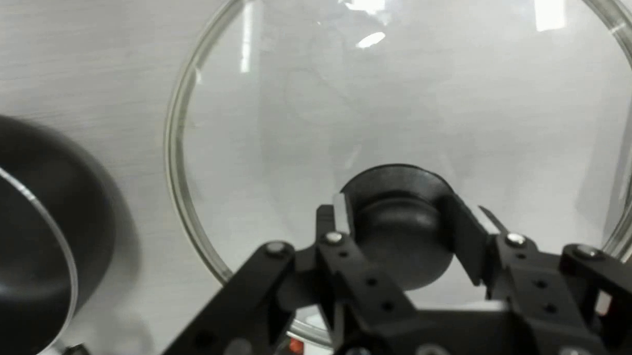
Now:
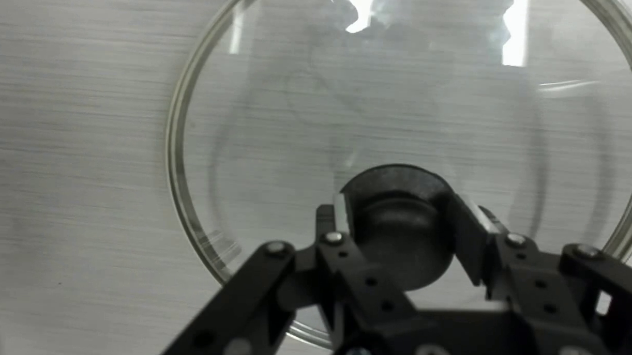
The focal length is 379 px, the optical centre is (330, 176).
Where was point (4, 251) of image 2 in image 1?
[154, 185]
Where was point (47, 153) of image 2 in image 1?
hidden
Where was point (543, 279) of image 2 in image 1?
on the gripper
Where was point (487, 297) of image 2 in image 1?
on the gripper
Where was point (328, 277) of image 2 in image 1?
on the gripper
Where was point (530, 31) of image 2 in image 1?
out of view
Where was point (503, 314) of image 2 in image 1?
on the gripper
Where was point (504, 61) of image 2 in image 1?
out of view
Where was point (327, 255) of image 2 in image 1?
on the gripper
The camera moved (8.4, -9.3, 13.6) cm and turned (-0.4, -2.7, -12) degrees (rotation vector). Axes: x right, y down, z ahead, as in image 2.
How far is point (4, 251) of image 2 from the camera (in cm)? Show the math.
In image 1: (154, 185)
Lens distortion: small
With the camera's turn undone = (154, 185) rotated by (0.4, 2.7, 12) degrees = (177, 148)
Shift in x = 177 - 4 = 173 px
Pixels from centre = 177 - 330 = -153 px
Depth = (focal length * move right - pixels from centre * move ahead) / shift = (379 * 8.4 - (-153) * 13.6) / 173 = (3183.6 - (-2080.8)) / 173 = 5264.4 / 173 = 30.4 cm
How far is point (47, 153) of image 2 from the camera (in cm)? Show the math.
In image 1: hidden, so can't triangulate
Depth by eye ~ 26.9 cm
